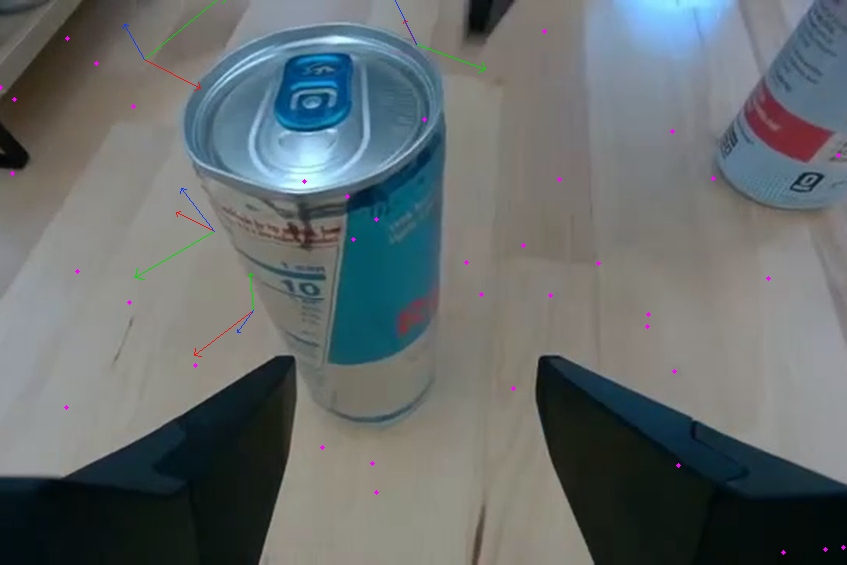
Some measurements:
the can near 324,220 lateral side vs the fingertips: left
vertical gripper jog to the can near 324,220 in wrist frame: up 3 cm
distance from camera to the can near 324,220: 10 cm
